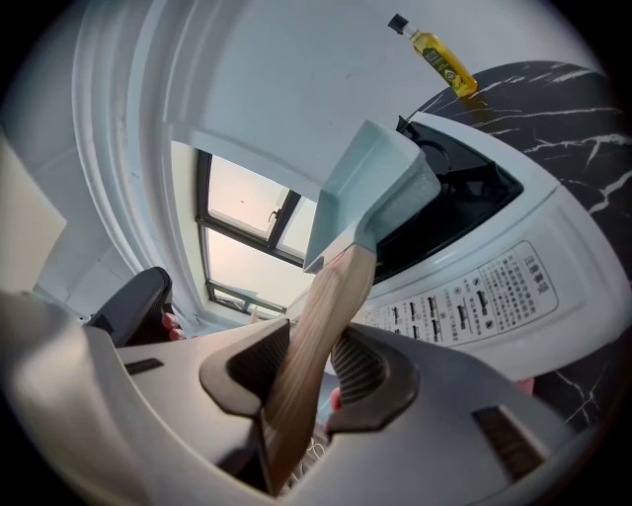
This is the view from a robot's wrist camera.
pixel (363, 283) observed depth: 8.5 cm
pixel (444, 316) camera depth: 7.4 cm
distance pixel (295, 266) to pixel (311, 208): 89.6 cm
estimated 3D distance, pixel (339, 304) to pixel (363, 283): 2.0 cm
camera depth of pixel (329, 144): 68.1 cm
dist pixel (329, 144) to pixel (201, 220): 153.7 cm
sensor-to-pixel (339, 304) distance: 7.9 cm
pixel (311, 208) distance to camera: 133.2 cm
